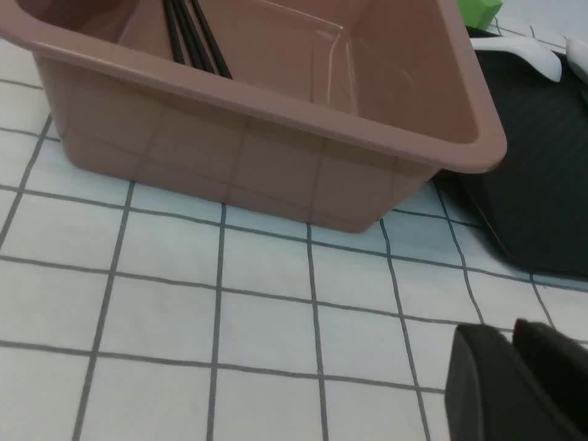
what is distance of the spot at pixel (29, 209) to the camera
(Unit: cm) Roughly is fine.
Somewhere near 25 centimetres.
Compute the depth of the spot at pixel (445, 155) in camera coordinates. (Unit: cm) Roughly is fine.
23 centimetres.
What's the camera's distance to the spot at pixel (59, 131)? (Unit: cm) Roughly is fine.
Around 26 centimetres.
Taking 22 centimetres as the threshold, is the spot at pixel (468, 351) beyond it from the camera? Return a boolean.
False
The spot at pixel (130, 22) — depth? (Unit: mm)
Around 377 millimetres.
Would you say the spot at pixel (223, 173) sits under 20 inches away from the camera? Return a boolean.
True
